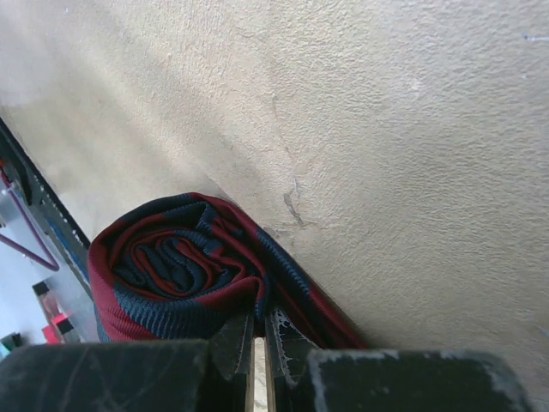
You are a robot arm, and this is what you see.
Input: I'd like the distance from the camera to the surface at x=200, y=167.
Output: Measured from the camera, the surface at x=200, y=167 is 15.3cm away.
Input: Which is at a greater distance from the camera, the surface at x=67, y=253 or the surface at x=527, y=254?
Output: Comparing the surface at x=527, y=254 and the surface at x=67, y=253, the more distant object is the surface at x=67, y=253.
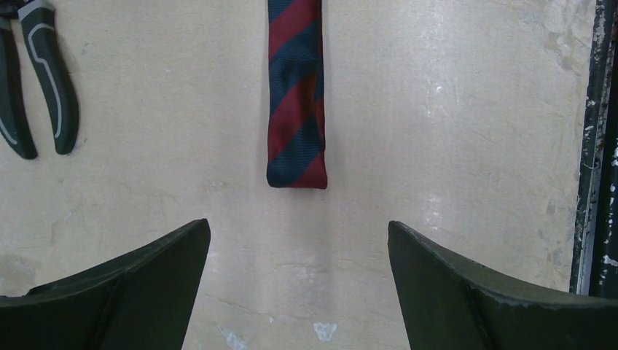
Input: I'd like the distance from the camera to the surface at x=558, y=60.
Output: Measured from the camera, the surface at x=558, y=60 is 21.5cm away.
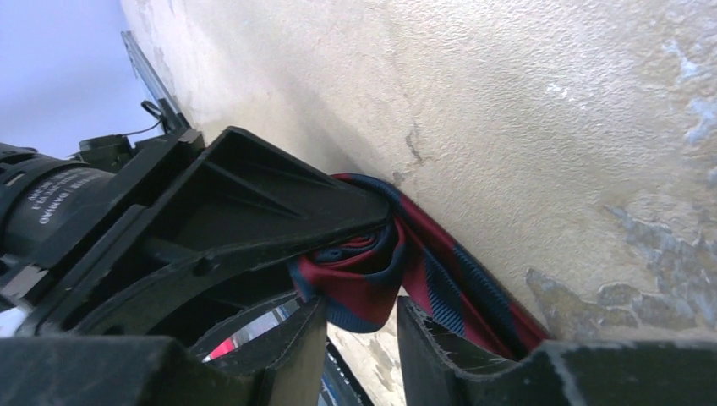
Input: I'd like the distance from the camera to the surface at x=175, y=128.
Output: Measured from the camera, the surface at x=175, y=128 is 54.7cm away.
